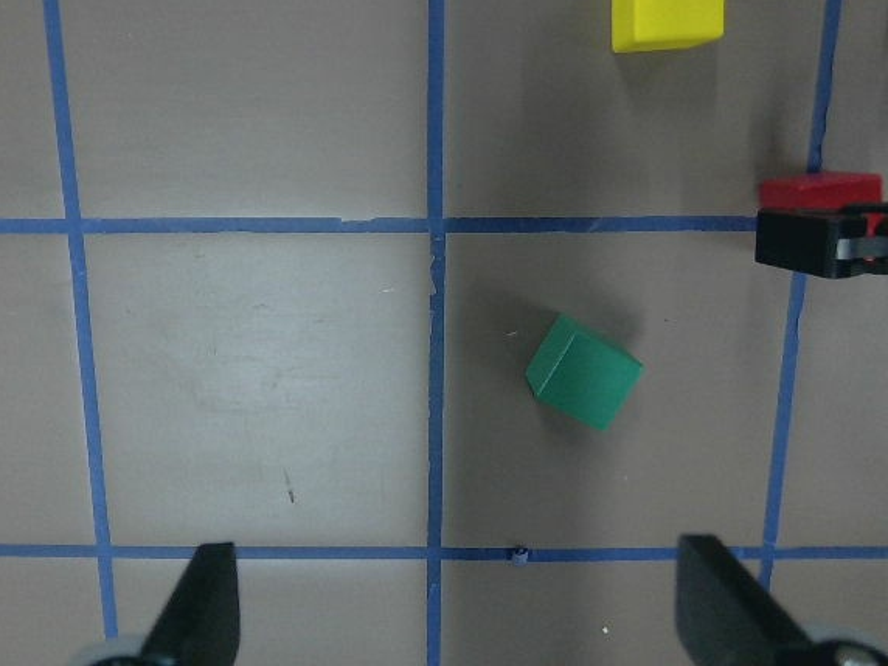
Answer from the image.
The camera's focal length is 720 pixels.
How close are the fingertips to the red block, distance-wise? 368 mm
